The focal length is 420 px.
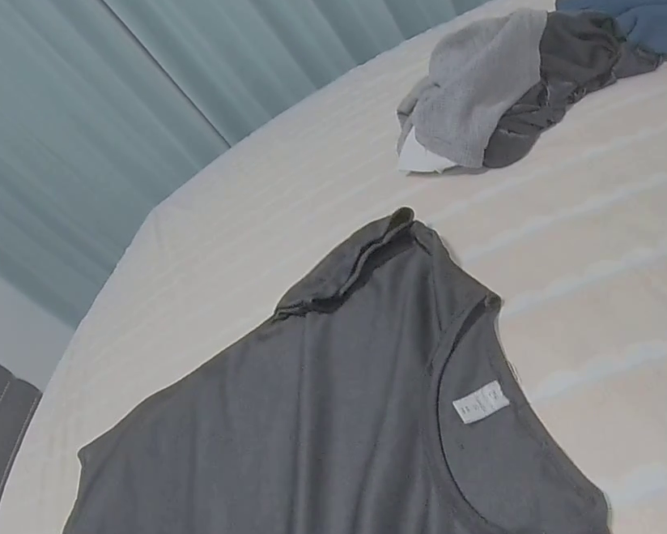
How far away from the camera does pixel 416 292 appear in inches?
14.06

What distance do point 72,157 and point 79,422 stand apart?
1.560 meters

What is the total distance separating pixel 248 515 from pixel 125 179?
6.387 ft

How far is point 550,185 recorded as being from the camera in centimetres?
37.2

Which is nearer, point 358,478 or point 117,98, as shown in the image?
point 358,478

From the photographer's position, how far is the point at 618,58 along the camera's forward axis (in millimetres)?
442

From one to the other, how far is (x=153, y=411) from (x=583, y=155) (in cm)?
56.9

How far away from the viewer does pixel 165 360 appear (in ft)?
2.030

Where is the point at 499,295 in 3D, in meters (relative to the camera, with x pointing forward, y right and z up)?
(0.308, 0.126, -0.017)

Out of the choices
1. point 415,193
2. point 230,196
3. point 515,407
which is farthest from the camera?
point 230,196

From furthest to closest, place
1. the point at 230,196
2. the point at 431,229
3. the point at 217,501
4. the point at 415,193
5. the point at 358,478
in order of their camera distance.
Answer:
1. the point at 230,196
2. the point at 415,193
3. the point at 431,229
4. the point at 217,501
5. the point at 358,478

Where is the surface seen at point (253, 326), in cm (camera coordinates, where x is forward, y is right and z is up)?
(50.5, -9.5, -6.7)

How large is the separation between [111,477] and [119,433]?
7.5 cm

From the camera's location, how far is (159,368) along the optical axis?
61.3 centimetres

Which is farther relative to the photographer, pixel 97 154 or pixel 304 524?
pixel 97 154

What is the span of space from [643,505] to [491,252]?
0.240 m

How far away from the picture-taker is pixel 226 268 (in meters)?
0.703

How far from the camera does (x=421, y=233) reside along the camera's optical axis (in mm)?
404

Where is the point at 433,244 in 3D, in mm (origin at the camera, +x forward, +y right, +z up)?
(372, 87, 22)

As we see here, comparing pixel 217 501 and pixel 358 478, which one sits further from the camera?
pixel 217 501

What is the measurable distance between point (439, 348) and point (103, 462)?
505 mm

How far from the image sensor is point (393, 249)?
1.368 ft

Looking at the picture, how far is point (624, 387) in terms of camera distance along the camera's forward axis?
196 millimetres
